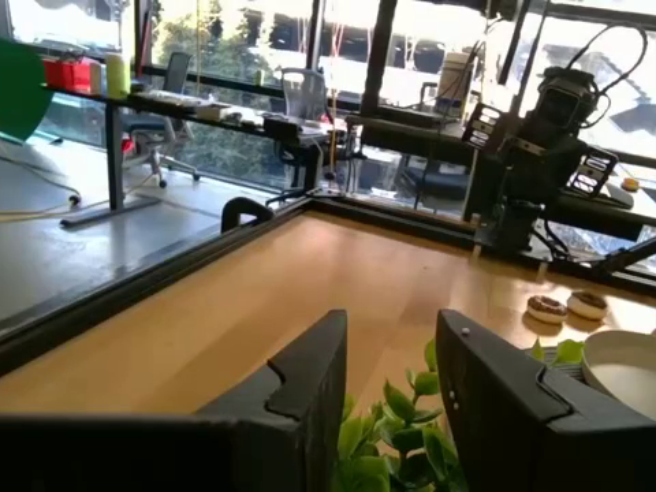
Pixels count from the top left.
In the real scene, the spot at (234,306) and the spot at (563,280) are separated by 50.1 cm, point to point.
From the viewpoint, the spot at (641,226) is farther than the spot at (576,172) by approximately 21.8 cm.
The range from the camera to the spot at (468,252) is 72.7 cm.
